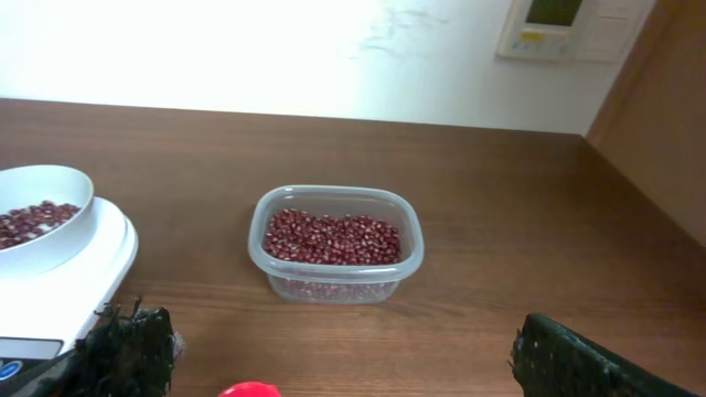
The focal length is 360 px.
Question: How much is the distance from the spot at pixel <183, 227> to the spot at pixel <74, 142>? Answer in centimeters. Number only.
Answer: 27.6

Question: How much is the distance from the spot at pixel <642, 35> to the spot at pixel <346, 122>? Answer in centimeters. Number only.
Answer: 52.3

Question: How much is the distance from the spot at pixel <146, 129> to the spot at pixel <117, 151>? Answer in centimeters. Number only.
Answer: 7.1

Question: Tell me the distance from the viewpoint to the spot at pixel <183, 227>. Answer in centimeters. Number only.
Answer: 42.3

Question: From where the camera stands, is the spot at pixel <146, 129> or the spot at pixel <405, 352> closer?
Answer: spot at pixel <405, 352>

